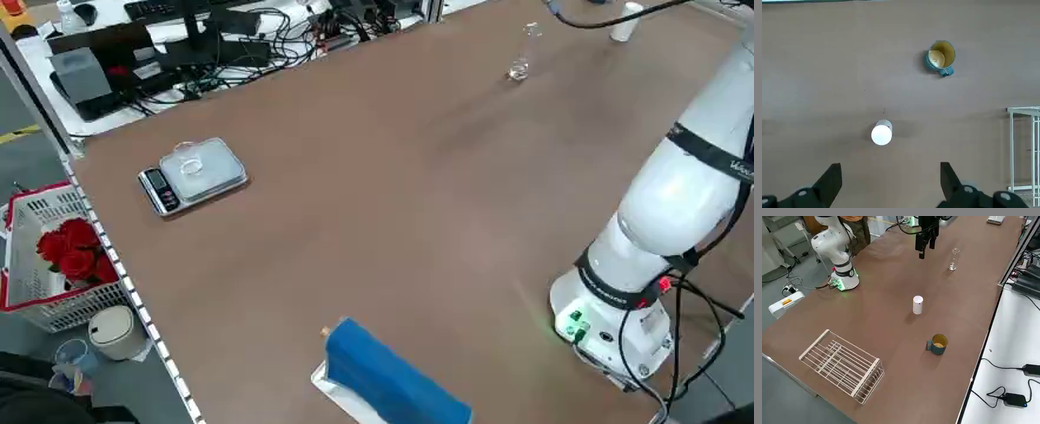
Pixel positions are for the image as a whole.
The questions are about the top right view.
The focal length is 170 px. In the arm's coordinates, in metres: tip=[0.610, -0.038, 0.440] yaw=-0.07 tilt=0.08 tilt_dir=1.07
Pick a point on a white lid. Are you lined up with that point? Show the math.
White lid: at (882, 133)
Where the gripper would land: (895, 115)
Gap right in the image ~ -0.036 m
Gap up in the image ~ -0.039 m
Image right, in the arm's axes = (cos(yaw), sin(yaw)) = (cos(-0.07), sin(-0.07)) = (0.998, -0.070)
Image up, in the arm's axes = (-sin(yaw), cos(yaw)) = (0.070, 0.998)
Move = gap right * image right + gap up * image up = -0.036 * (0.998, -0.070) + (-0.039) * (0.070, 0.998) = (-0.039, -0.036) m
Target = tip + move = (0.610, -0.038) + (-0.039, -0.036) = (0.571, -0.074) m
Length of the move = sqrt((-0.039)**2 + (-0.036)**2) = 0.053 m
Lined up (within 0.02 m)? 0.053 >= 0.02, so no
